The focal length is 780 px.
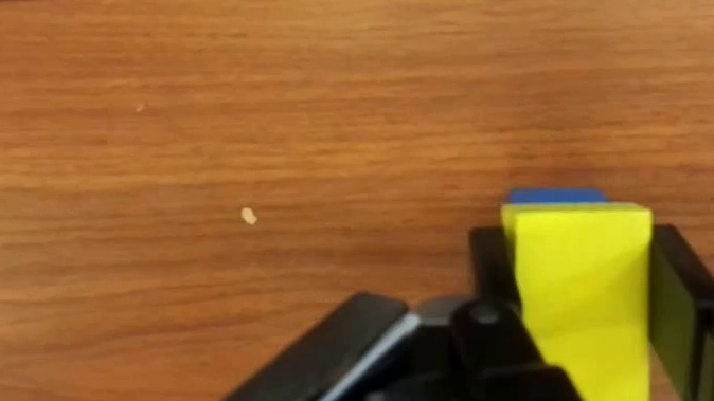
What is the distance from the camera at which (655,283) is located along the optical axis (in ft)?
0.507

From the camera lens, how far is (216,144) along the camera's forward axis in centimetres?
25.3

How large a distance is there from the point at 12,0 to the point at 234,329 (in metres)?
0.125

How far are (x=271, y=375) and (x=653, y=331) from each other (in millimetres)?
87

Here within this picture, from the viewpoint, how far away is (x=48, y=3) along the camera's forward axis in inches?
9.99

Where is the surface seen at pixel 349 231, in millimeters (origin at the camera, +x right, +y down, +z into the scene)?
(-2, 10, 252)

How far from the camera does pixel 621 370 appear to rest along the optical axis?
15.6 cm

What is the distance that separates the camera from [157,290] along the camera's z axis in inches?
10.58

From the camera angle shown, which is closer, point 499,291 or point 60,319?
point 499,291

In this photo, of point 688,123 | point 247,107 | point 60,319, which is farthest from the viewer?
point 60,319

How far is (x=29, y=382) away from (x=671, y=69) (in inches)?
9.37

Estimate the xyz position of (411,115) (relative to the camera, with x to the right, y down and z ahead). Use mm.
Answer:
(17, -26, 240)

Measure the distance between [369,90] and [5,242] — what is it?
0.133 metres

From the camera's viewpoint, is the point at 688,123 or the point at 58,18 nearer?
the point at 688,123

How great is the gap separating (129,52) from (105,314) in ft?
0.290

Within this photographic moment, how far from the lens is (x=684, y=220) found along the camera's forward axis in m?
0.233

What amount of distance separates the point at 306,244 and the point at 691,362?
0.475 ft

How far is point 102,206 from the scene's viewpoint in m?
0.265

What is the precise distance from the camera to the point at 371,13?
0.236 m

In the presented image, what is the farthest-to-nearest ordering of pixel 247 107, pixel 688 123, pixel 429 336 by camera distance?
pixel 247 107 → pixel 688 123 → pixel 429 336

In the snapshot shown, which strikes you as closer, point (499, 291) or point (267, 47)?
point (499, 291)

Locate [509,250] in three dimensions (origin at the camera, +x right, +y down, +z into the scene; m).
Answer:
(0.031, 0.010, 0.157)

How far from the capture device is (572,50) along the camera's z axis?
8.98 inches
